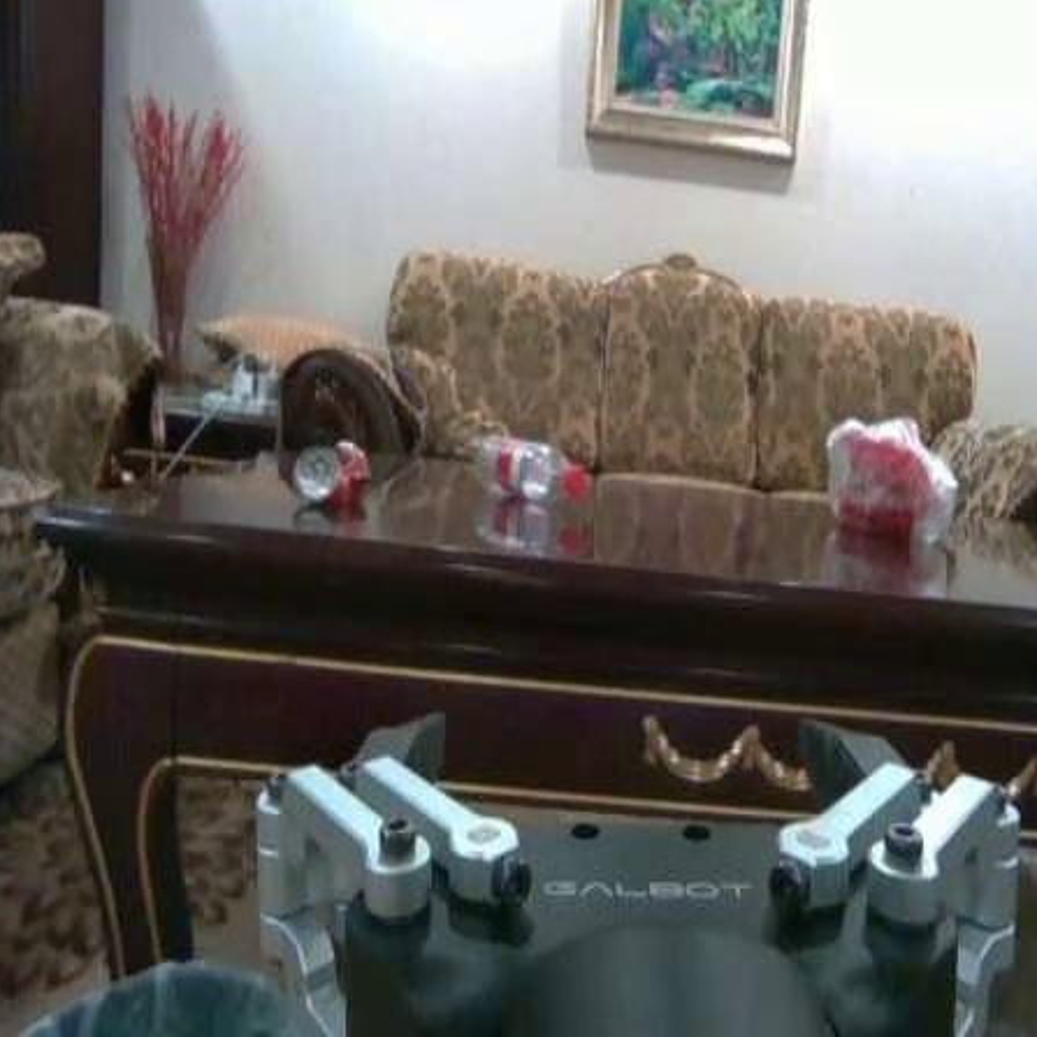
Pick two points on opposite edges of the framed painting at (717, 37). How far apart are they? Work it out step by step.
Actual size ≈ 79.2 cm
Edge pixels: (594, 28), (804, 45)
Apparent size = sqrt((804 - 594)^2 + (45 - 28)^2) = 211 px
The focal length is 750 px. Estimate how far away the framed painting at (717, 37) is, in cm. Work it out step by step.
Depth = focal length * actual size / apparent size = 750 * 79.2 / 211 = 281.5 cm
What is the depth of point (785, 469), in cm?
254.8
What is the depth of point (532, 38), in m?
2.83
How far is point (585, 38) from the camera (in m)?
2.84
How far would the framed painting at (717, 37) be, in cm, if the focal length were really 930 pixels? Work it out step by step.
Depth = focal length * actual size / apparent size = 930 * 79.2 / 211 = 349.1 cm
